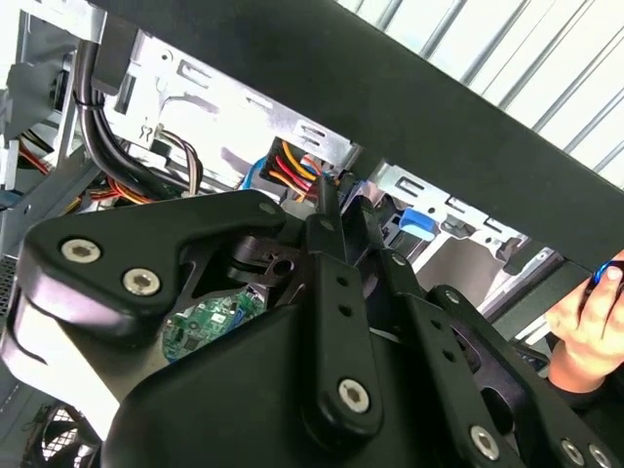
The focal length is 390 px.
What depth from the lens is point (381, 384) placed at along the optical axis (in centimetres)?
8.0

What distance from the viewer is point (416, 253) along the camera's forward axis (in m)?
0.20

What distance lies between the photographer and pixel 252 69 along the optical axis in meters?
0.12

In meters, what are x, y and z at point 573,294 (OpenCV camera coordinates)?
(0.268, 0.064, 0.389)

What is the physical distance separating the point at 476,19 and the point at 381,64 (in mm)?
194

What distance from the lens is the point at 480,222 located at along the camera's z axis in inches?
6.58

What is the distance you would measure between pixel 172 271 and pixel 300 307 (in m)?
0.03

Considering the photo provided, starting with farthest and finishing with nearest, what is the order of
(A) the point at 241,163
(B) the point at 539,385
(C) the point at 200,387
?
(A) the point at 241,163, (B) the point at 539,385, (C) the point at 200,387

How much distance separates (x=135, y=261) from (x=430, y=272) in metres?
0.25

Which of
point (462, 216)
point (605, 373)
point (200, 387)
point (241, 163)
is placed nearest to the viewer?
point (200, 387)

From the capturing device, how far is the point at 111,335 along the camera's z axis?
68 mm

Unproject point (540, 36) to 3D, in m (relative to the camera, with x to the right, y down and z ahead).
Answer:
(0.166, -0.141, 0.275)

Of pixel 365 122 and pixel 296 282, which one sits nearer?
pixel 296 282

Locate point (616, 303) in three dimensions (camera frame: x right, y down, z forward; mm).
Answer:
(288, 68, 359)

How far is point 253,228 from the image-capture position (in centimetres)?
10.7

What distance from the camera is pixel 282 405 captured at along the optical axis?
0.07 metres

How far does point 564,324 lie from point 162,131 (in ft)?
1.42

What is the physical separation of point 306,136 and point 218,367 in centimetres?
9.7

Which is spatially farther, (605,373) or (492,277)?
(605,373)

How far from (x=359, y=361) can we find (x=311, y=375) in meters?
0.01

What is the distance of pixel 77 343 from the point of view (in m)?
0.07

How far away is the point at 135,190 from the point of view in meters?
0.23
